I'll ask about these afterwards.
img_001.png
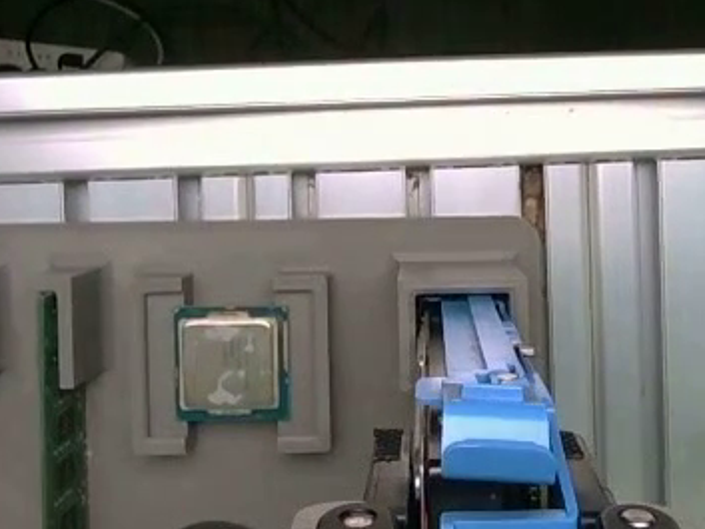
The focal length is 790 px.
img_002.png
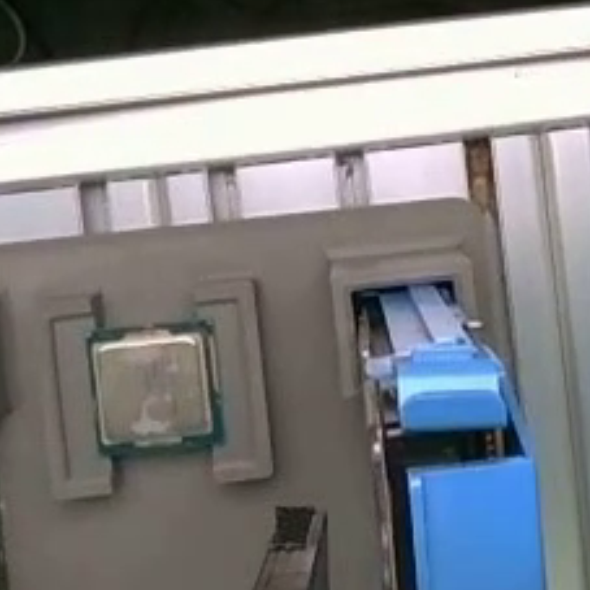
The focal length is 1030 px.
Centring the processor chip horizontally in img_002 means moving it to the right.
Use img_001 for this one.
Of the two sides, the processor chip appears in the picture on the left.
